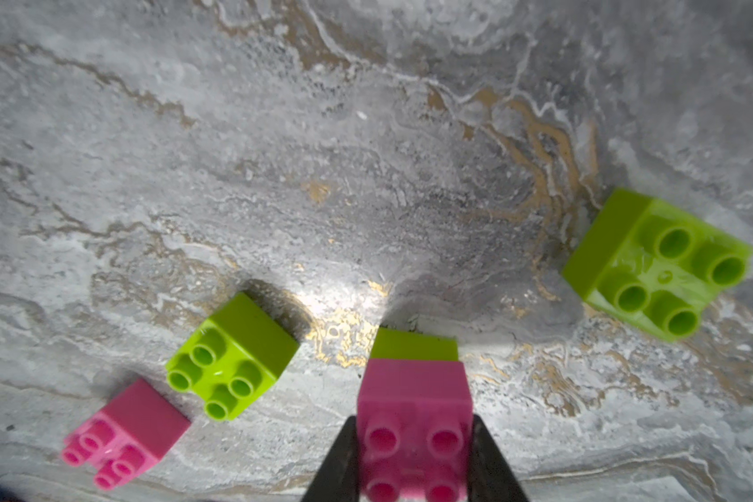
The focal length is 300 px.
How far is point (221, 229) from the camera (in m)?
0.110
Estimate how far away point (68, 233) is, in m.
0.116
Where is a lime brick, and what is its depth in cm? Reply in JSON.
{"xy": [654, 263], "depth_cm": 8.3}
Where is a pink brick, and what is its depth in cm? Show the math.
Position in the image: (123, 440)
Edge pixels: (101, 409), (149, 468)
Size in pixels = √((149 - 101)² + (468 - 409)²) = 76 px
True size ≈ 3.1 cm
Distance = focal length × true size / size in pixels = 300 × 3.1 / 76 = 12.2 cm
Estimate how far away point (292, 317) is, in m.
0.121
